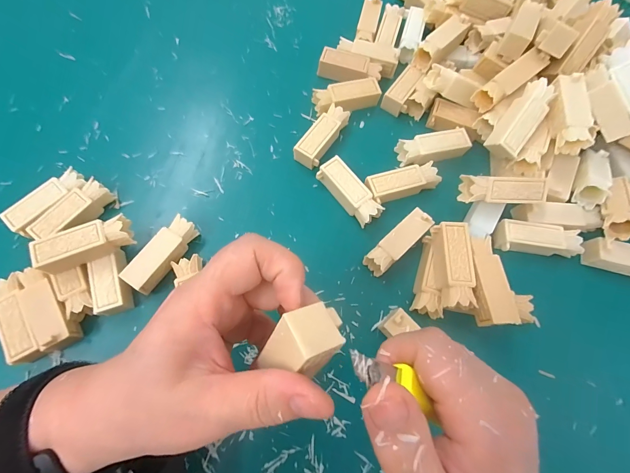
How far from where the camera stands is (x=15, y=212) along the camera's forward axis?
0.235m

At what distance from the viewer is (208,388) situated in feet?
0.411

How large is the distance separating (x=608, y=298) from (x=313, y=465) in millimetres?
262

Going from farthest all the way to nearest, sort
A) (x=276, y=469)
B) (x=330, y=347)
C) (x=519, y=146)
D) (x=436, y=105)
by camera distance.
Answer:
(x=436, y=105)
(x=519, y=146)
(x=276, y=469)
(x=330, y=347)

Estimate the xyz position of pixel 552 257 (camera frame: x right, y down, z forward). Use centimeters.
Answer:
(19.9, 1.8, 27.5)

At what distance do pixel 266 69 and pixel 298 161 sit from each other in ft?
0.371

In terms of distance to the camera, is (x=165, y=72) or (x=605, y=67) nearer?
(x=605, y=67)

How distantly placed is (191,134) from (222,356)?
0.226 m

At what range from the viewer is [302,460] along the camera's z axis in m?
0.217

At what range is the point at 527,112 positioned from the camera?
0.254m

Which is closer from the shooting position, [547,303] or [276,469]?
[276,469]

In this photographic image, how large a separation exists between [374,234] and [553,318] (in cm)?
15.3

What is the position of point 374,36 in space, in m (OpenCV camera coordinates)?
(0.059, -0.201, 0.320)

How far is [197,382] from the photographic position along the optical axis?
4.96 inches

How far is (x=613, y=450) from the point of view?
0.232m

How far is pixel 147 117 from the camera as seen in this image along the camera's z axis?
0.293 m

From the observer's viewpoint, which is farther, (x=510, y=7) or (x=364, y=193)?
(x=510, y=7)

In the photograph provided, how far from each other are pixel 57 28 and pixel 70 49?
0.121 feet

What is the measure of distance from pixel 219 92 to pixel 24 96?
0.598 ft

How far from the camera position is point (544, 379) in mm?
247

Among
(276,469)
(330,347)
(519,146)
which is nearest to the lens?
(330,347)

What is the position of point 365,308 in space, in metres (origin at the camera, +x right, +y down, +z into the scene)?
(0.040, 0.056, 0.254)

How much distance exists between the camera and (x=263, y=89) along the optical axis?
0.311m
